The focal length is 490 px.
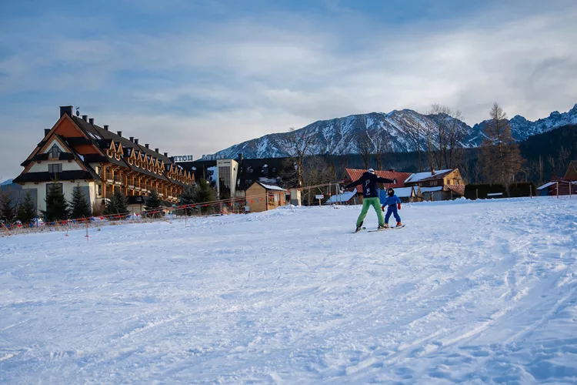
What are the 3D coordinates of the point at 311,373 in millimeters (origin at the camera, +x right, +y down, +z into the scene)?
(215, 1651, 4496)

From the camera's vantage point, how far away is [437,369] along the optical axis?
4.35 meters

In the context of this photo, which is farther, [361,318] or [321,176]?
[321,176]

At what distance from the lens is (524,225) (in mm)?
14898

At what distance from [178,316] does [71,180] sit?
5182 centimetres

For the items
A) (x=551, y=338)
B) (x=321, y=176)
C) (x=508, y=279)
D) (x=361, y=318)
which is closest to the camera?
(x=551, y=338)

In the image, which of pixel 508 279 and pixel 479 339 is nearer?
pixel 479 339

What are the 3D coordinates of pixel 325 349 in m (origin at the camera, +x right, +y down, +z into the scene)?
(0.38, 1.62, 5.05)

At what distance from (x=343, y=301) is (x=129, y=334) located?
2909 millimetres

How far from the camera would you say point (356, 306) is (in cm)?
666

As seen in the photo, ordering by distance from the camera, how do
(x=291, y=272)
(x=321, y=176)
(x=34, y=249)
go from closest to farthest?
1. (x=291, y=272)
2. (x=34, y=249)
3. (x=321, y=176)

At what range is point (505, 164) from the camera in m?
56.1

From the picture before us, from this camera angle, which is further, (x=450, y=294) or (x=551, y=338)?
(x=450, y=294)

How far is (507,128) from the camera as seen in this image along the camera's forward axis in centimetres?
5850

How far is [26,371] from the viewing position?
494 cm

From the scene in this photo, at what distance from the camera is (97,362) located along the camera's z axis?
507 cm

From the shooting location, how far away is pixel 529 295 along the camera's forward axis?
6.71 m

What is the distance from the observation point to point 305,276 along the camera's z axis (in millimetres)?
8945

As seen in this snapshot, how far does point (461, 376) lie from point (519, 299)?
2.88m

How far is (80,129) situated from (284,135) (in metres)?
24.2

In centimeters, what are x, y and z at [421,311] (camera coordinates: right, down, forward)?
(169, 151, 623)

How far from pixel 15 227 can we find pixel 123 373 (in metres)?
28.8

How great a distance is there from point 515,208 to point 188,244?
14.7m
